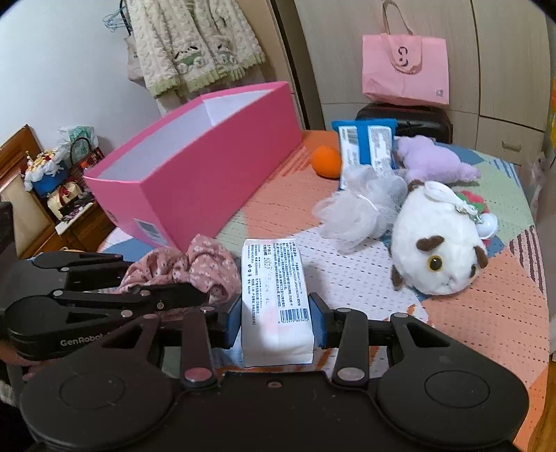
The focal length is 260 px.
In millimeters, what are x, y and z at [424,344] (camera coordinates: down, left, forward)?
(35, -51, 72)

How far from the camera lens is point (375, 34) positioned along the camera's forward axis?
68.3 cm

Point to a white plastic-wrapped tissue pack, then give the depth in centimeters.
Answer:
[274, 302], 13.9 centimeters

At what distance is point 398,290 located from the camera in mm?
192

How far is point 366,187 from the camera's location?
218 mm

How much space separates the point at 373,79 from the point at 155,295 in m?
0.942

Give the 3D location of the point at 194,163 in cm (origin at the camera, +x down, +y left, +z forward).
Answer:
(-7.9, 8.0, 24.6)

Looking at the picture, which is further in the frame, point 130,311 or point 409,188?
point 409,188

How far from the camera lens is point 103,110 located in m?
1.111

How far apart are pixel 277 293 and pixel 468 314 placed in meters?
0.153

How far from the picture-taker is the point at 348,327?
0.085m

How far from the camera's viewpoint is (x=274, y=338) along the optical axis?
12.6 centimetres

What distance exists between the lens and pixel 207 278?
186mm

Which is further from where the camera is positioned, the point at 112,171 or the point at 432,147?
the point at 112,171

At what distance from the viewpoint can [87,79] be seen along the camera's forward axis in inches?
37.32

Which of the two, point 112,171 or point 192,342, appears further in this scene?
point 112,171

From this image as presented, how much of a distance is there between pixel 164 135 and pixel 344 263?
0.380m

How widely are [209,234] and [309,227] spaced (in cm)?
11.3
